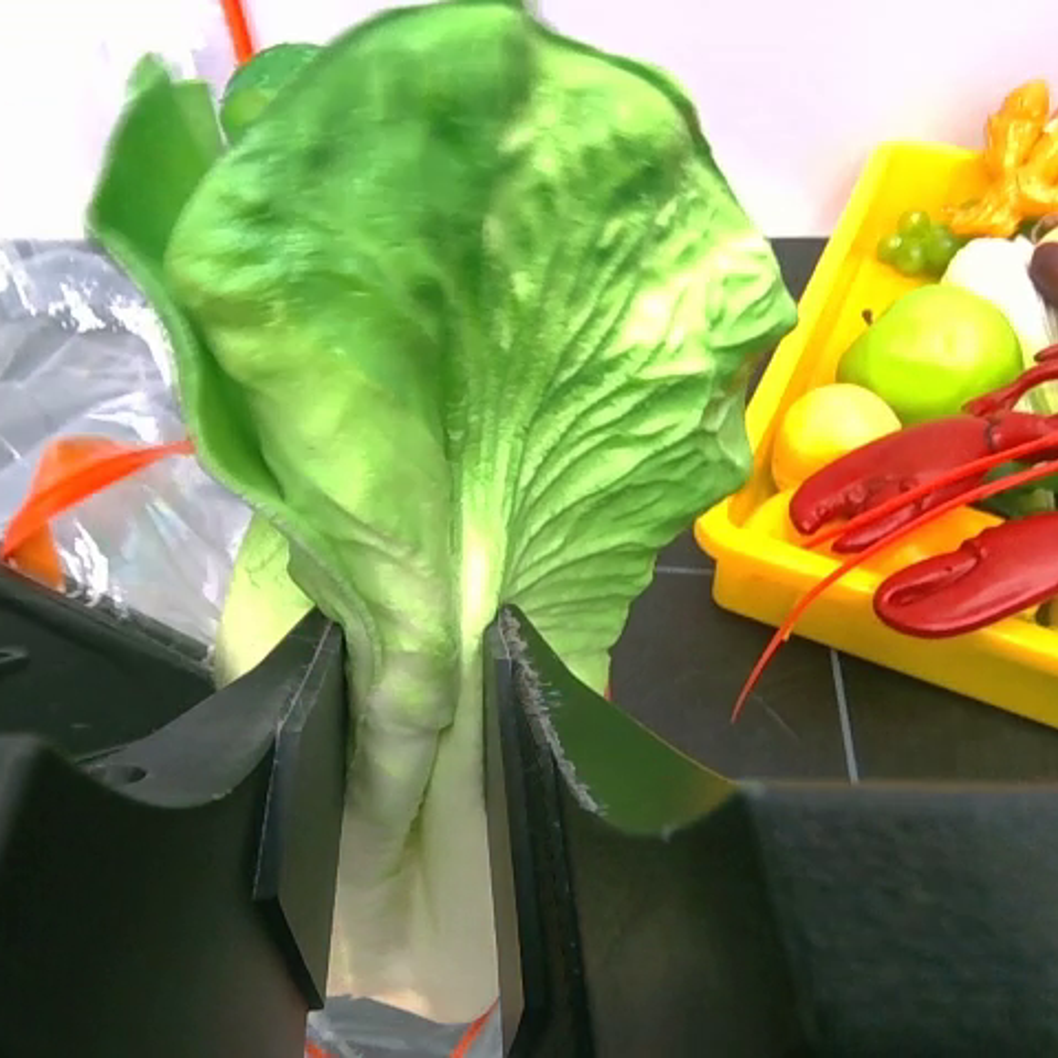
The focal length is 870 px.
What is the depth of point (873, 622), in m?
0.346
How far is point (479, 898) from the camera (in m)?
0.133
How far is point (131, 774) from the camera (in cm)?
7.6
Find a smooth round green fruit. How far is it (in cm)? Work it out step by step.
Location: (944, 347)
Endpoints: (890, 404), (990, 304)
Size in the image = sqrt((990 - 890)^2 + (404 - 304)^2) = 141 px
Physical size ≈ 6.7 cm
Distance from the camera = focal length * physical size / size in the image = 870 * 6.7 / 141 = 41.3 cm
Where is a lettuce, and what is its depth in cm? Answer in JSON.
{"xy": [468, 296], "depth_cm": 10.9}
